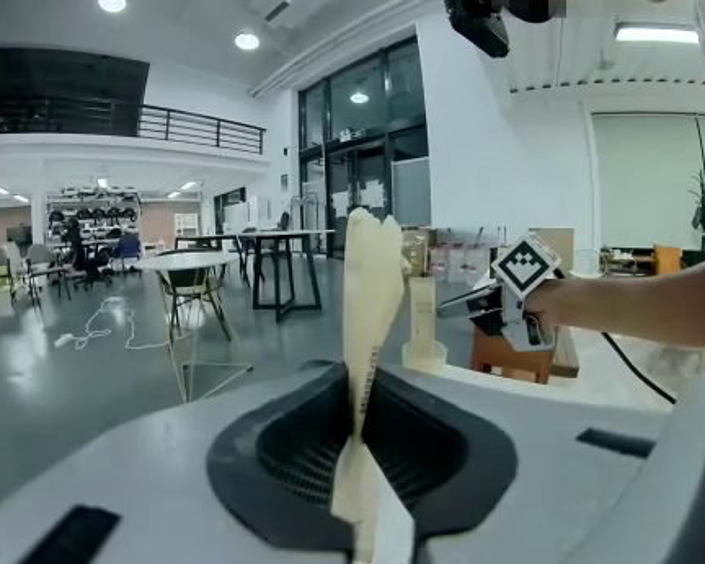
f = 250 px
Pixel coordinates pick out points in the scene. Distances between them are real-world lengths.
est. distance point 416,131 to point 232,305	4.23 m.
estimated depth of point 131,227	4.04 m.
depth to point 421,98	3.75 m.
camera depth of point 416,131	3.99 m.
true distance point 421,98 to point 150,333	5.29 m.
